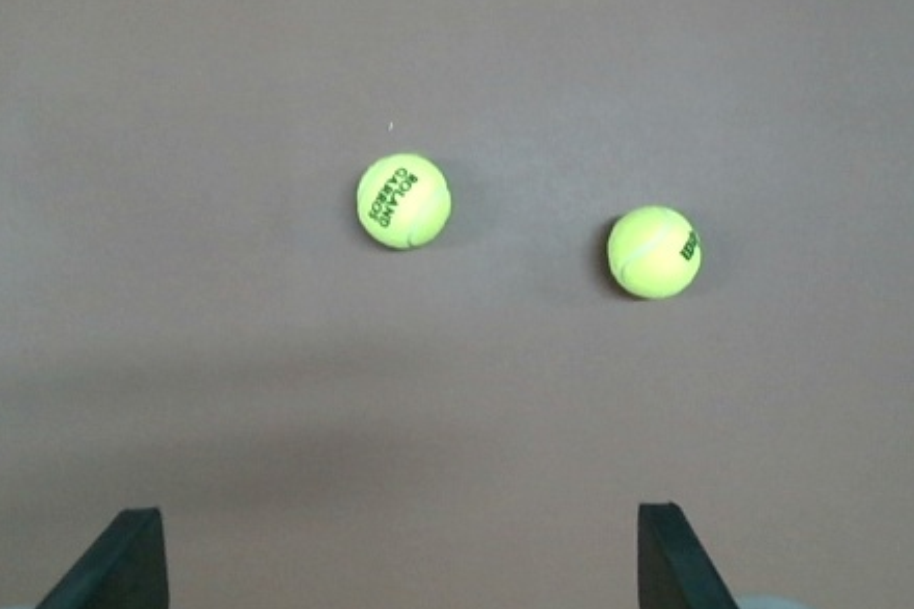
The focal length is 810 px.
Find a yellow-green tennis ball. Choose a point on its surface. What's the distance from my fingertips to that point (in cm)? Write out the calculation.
Where the fingertips would meet: pixel (402, 520), depth: about 16.4 cm
Yellow-green tennis ball: pixel (401, 188), depth: about 56.6 cm
Forward = object depth - fingertip depth = 56.6 - 16.4 = 40.2 cm
Right of the fingertips: about -2.7 cm
Down from the fingertips: about -8.8 cm
Straight-line distance = sqrt(forward^2 + right^2 + down^2) = sqrt(40.2^2 + (-2.7)^2 + (-8.8)^2) = 41.2 cm
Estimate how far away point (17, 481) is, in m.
0.60
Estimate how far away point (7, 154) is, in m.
0.61
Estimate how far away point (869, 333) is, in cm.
63.3
